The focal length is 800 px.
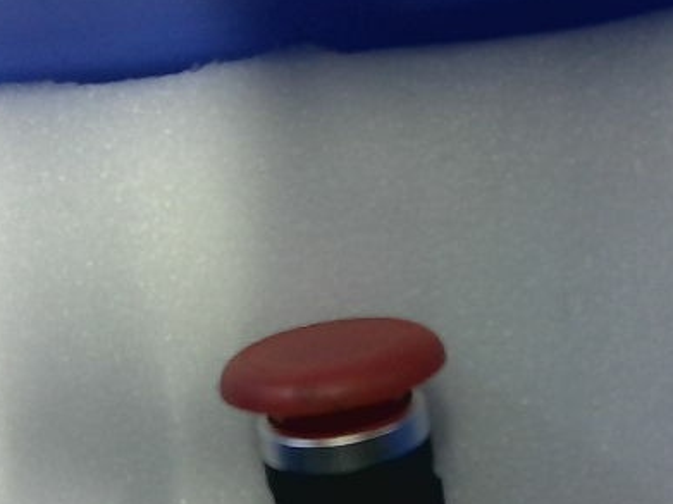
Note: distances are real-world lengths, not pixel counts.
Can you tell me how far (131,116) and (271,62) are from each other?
2.8cm

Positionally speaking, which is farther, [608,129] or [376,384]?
[608,129]

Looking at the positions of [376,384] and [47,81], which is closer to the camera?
[376,384]

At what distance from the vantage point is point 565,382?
0.513 ft

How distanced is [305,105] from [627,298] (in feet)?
0.24

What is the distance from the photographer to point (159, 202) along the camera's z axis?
15.2cm

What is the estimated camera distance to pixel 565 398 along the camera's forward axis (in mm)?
157

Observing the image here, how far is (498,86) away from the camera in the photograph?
0.15 meters

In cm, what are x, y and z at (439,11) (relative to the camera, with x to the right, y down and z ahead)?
(1.9, -4.4, 14.6)

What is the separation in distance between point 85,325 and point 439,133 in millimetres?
77

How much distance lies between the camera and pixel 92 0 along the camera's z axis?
0.441ft

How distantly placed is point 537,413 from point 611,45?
0.07 metres

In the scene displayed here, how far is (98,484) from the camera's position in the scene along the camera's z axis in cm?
15.6

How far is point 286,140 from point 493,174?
40mm

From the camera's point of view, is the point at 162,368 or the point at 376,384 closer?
the point at 376,384

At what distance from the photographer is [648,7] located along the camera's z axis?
15.1 centimetres

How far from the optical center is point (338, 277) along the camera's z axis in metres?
0.15

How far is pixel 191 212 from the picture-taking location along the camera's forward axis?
5.99 inches

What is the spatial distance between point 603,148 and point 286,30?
0.208 ft

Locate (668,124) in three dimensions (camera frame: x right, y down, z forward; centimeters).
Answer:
(6.2, -2.4, 15.2)

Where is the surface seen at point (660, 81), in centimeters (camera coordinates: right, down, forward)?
(6.0, -3.2, 15.1)
